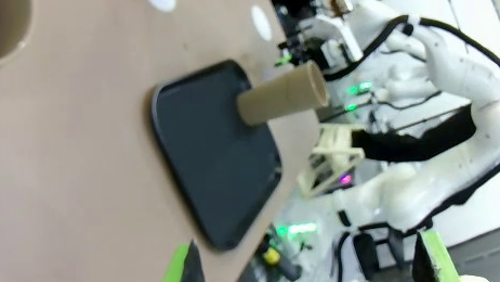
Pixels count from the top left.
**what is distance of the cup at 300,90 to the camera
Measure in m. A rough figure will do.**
Around 0.70 meters

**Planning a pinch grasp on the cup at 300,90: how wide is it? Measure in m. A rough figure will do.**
Around 0.07 meters

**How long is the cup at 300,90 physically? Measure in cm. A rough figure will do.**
Around 17 centimeters

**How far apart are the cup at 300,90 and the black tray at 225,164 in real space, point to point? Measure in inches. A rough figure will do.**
Around 7 inches

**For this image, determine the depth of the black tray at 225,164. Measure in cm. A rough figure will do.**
Around 65 centimeters

